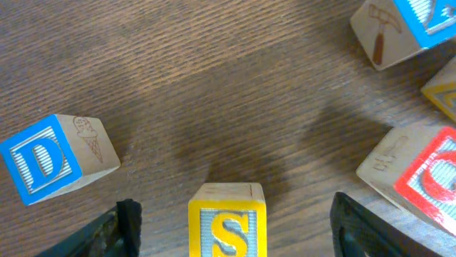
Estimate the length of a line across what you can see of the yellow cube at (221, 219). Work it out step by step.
Physical size ≈ 3.1 cm
Edge pixels: (189, 219), (266, 219)
Size in pixels = 266 - 189 = 77 px
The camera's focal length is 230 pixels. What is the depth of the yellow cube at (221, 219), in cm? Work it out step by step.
Distance from the camera = focal length · physical size / size in pixels = 230 · 3.1 / 77 = 9.3 cm
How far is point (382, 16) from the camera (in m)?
0.095
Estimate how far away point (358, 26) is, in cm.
11.5
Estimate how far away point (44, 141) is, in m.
0.103
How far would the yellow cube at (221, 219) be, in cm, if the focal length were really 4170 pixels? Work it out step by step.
Distance from the camera = focal length · physical size / size in pixels = 4170 · 3.1 / 77 = 167.9 cm
